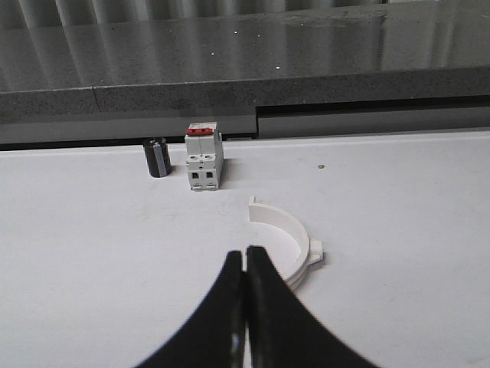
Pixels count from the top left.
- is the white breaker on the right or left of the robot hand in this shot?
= left
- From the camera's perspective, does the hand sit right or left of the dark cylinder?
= right
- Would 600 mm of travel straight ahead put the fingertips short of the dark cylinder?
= no
